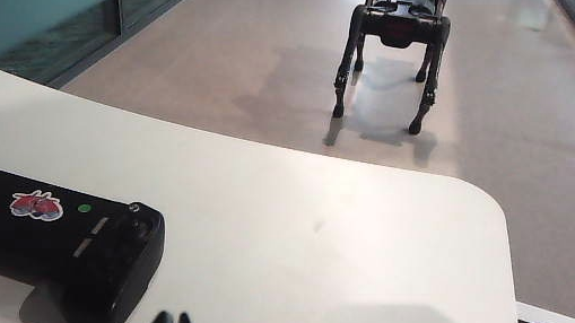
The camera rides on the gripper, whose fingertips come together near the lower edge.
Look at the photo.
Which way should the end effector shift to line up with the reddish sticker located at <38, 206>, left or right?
Left, that's it.
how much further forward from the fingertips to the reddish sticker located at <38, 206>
The reddish sticker located at <38, 206> is 10.3 inches ahead.
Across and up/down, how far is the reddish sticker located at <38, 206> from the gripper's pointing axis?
The sideways and vertical offset from the gripper's axis to the reddish sticker located at <38, 206> is 5.8 inches left and 8.0 inches down.
